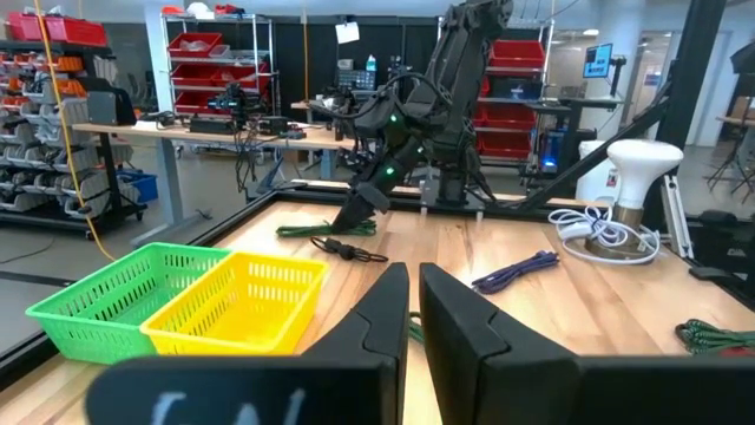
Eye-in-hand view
Operator: The green basket near (98, 338) is fixed in place; which horizontal direction should the yellow basket near (242, 313) be shifted to reach it?
Robot: left
Operator: Would the fingertips stop short of being level with the green basket near (98, 338) if the gripper moved 10 centimeters the way it points?
Robot: Yes.
Operator: Which vertical direction in the frame moves the gripper toward the green basket near (98, 338)?
Robot: down
